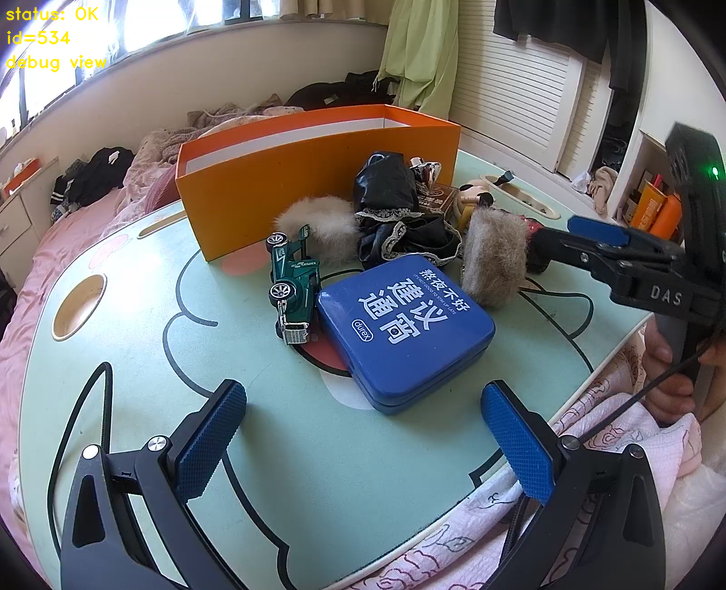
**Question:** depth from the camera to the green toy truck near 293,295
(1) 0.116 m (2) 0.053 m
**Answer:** (1)

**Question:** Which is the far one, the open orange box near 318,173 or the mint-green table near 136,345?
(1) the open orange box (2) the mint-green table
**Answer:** (1)

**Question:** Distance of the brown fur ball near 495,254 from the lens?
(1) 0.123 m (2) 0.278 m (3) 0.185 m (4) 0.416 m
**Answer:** (1)

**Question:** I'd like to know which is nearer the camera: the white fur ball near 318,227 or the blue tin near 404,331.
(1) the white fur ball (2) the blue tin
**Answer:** (2)

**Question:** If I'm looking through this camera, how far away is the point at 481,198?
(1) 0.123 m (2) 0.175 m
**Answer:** (2)

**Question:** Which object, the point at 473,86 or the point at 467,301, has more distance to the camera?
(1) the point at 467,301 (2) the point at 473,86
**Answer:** (2)

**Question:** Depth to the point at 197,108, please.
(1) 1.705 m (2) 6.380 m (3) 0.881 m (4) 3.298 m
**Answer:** (3)

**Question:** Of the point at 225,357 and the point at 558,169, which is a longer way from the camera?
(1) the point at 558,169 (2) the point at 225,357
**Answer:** (1)

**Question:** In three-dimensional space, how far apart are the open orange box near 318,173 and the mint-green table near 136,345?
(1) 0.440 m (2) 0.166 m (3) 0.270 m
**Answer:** (2)

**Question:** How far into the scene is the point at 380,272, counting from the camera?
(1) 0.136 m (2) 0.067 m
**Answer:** (1)

